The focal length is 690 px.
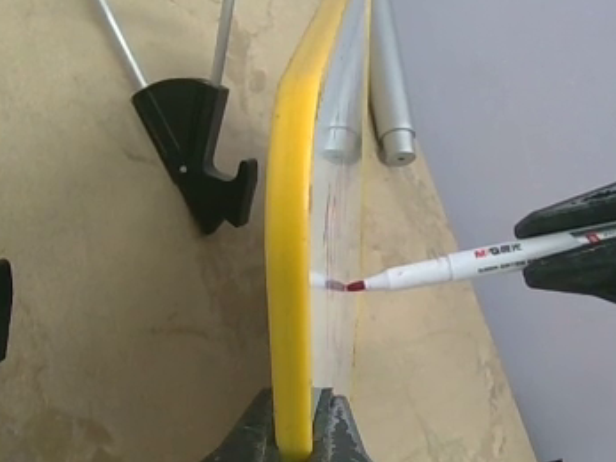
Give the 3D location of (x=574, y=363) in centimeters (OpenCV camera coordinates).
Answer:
(25.7, 12.7, 64.7)

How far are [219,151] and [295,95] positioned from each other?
0.277m

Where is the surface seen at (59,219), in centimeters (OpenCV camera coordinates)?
(-9.1, -0.4, 25.9)

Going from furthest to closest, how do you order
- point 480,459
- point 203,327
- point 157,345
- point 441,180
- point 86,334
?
point 441,180 > point 480,459 > point 203,327 > point 157,345 > point 86,334

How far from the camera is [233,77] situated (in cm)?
41.1

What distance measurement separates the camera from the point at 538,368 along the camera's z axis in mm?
662

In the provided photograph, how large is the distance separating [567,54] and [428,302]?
278mm

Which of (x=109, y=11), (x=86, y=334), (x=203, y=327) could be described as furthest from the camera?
(x=109, y=11)

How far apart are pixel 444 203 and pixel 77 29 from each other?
1.494ft

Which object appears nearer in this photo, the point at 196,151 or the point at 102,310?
the point at 102,310

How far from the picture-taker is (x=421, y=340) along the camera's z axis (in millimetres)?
501

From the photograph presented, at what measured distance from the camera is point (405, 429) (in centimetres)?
42.8

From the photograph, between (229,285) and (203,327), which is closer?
(203,327)

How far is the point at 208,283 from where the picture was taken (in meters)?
0.318

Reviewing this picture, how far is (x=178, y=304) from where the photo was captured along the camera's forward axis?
29.5cm

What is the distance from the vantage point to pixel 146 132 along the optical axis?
323 millimetres

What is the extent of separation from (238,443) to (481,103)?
0.609 meters

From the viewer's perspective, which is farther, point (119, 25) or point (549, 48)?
point (549, 48)

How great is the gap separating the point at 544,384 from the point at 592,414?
5.3cm

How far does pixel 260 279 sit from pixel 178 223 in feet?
0.188

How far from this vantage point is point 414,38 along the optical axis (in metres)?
0.702

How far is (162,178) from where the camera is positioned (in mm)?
320

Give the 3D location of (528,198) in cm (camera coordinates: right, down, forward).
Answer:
(21.1, -3.1, 66.1)
